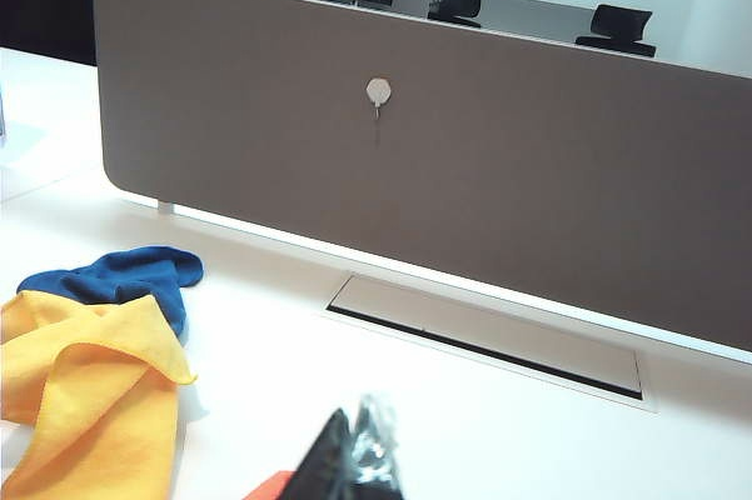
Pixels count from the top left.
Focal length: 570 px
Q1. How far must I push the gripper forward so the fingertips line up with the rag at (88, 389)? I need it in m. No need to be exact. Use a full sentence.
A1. The along-axis distance from the fingertips to the rag at (88, 389) works out to 0.22 m.

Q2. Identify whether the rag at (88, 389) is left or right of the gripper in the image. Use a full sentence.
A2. The rag at (88, 389) lies to the gripper's left.

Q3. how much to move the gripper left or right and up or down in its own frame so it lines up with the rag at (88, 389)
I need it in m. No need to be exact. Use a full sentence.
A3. The in-plane displacement from the gripper axis to the rag at (88, 389) amounts to 0.23 m left and 0.26 m down.

